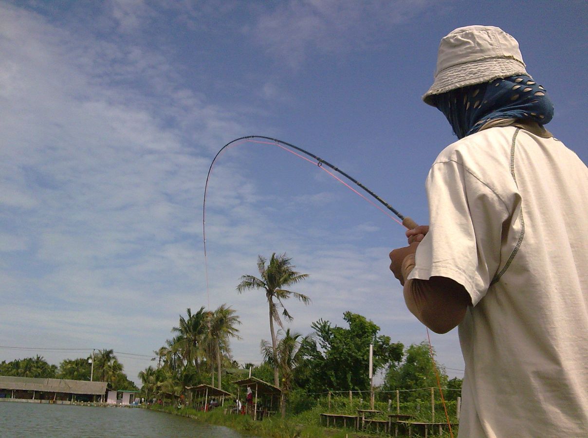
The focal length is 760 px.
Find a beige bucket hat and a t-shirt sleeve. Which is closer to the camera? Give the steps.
Beige bucket hat: at (474, 59), depth ≈ 193.1 cm
T-shirt sleeve: at (461, 229), depth ≈ 163.1 cm
Comparison: 163.1 < 193.1
Closer to the camera: t-shirt sleeve
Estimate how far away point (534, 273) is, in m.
1.627
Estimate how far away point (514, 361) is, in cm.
159.7
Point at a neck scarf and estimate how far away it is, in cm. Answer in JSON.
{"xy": [494, 104], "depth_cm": 190.6}
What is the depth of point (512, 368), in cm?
159.7
